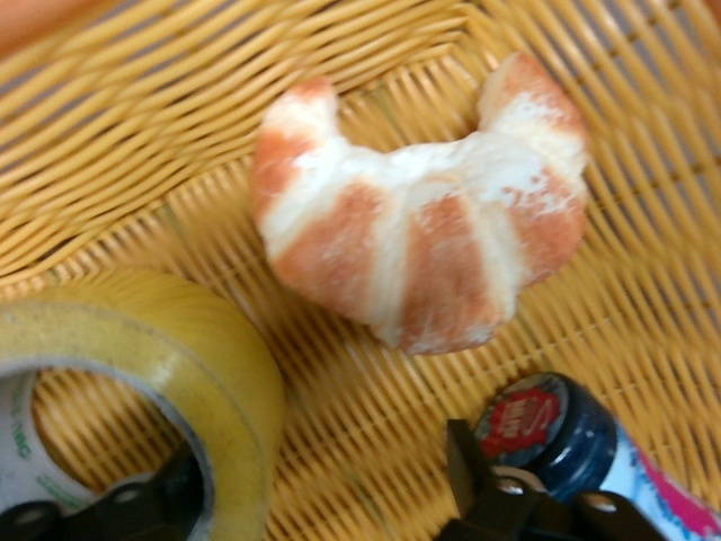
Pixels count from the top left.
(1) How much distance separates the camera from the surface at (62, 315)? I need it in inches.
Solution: Approximately 4.4 inches
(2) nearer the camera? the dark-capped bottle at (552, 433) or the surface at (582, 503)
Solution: The surface at (582, 503)
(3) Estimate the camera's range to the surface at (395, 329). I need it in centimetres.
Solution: Approximately 12.5 centimetres
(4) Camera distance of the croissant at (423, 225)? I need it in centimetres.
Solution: Approximately 11.6 centimetres
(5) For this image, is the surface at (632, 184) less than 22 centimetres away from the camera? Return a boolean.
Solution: True
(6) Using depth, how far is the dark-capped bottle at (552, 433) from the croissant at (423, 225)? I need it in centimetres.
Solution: Approximately 8.0 centimetres
